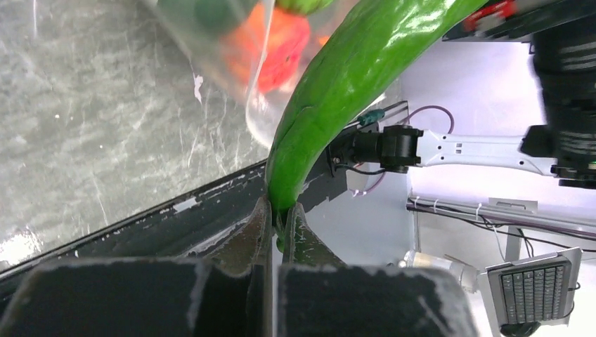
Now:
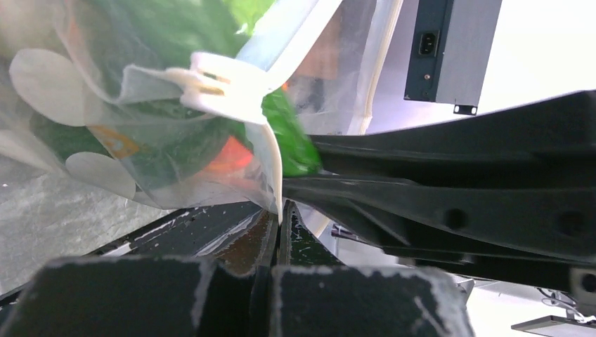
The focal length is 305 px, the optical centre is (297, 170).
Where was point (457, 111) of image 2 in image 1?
[533, 50]
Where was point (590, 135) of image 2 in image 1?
moved
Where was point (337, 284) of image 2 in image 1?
on the gripper
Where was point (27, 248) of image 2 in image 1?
[120, 194]
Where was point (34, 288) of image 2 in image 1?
on the gripper
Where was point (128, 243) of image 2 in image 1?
[194, 198]
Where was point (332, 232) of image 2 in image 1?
[408, 206]
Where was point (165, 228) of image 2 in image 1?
[224, 187]
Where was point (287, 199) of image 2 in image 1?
moved
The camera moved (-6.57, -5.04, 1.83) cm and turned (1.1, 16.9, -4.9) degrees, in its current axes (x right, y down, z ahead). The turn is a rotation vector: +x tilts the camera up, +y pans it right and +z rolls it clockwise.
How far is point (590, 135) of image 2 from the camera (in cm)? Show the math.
Match in image 1: it moved, so can't triangulate
Estimated depth ~ 9.4 cm
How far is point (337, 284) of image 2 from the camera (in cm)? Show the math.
Match in image 1: it moves with the camera, so can't triangulate
Estimated depth ~ 3.2 cm
